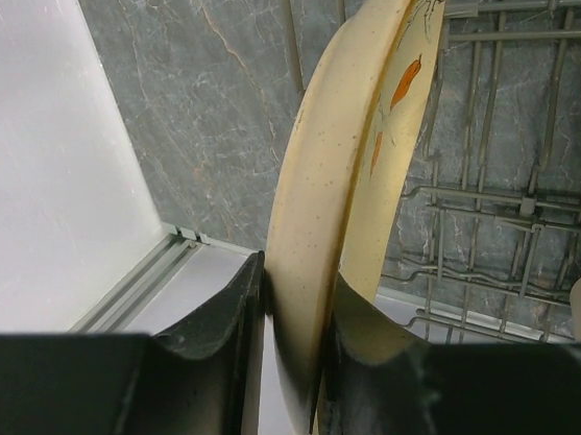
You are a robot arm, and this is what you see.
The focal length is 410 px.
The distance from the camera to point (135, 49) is 33 centimeters.
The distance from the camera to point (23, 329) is 38 centimeters.
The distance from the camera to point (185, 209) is 44 centimeters.
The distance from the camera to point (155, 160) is 41 centimeters.
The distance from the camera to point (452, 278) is 33 centimeters.
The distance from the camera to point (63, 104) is 37 centimeters.
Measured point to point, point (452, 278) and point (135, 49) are 32 centimeters apart.
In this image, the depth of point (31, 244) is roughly 37 centimeters.
